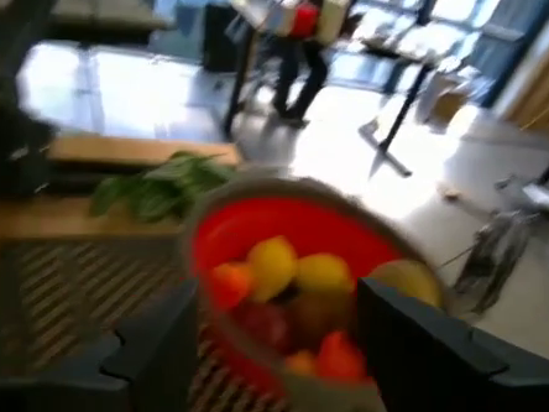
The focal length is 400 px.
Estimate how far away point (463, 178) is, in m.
3.149
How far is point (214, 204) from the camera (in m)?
0.308
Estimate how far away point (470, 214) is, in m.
2.711
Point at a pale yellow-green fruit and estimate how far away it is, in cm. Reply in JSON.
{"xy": [272, 254], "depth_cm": 33.4}
